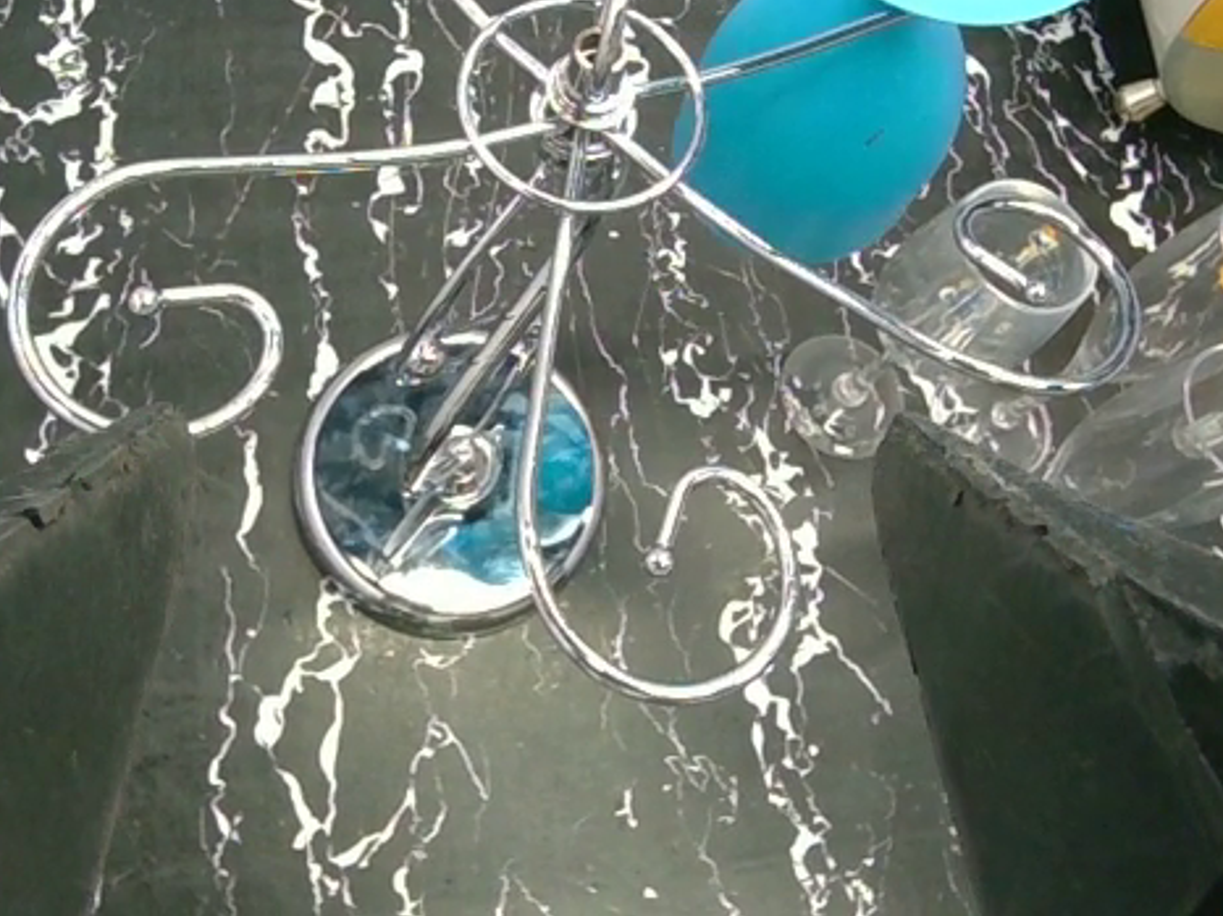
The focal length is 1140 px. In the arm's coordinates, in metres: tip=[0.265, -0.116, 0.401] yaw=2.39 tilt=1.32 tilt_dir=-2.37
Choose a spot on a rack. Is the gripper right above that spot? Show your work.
Rack: at (450, 413)
Going straight down, the gripper lands at: (377, 713)
Error right in the image ≈ 0.013 m
Error up in the image ≈ 0.089 m
Image right, in the arm's axes = (cos(yaw), sin(yaw)) = (cos(2.39), sin(2.39)) = (-0.731, 0.683)
Image up, in the arm's axes = (-sin(yaw), cos(yaw)) = (-0.683, -0.731)
Move = error right * image right + error up * image up = 0.013 * (-0.731, 0.683) + 0.089 * (-0.683, -0.731) = (-0.070, -0.056) m
New position = tip + move = (0.265, -0.116) + (-0.070, -0.056) = (0.195, -0.172) m
Distance to move = sqrt((-0.070)^2 + (-0.056)^2) = 0.090 m
Lined up (within 0.02 m)? 0.090 >= 0.02, so no
